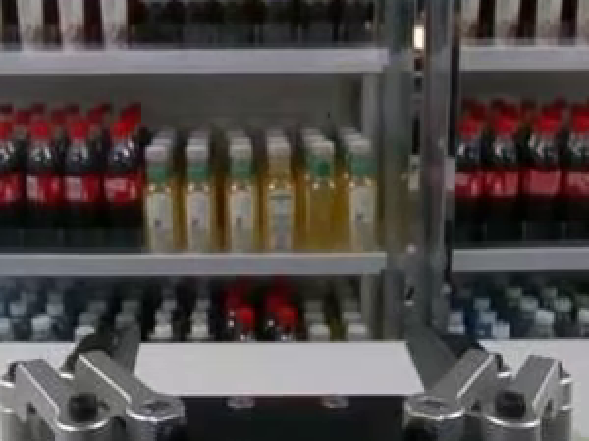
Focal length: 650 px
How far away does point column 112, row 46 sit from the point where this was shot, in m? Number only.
1.09
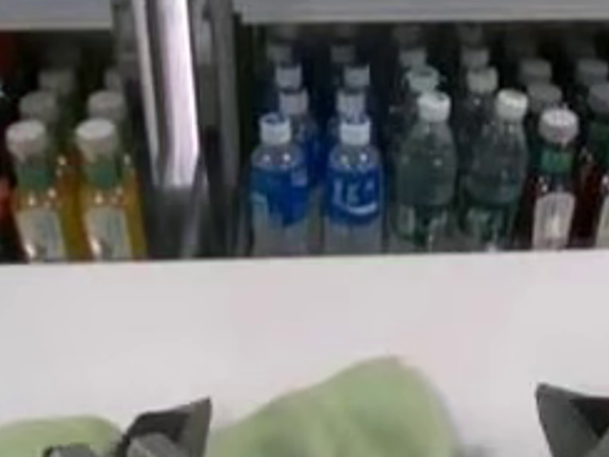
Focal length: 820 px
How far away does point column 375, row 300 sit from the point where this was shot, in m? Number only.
0.27
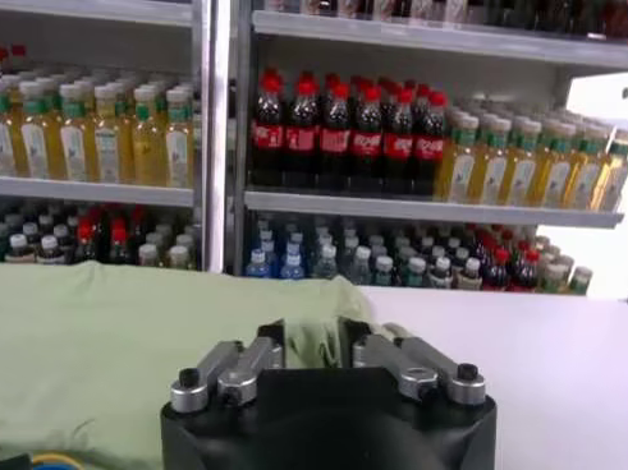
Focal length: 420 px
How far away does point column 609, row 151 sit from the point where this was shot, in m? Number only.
0.97
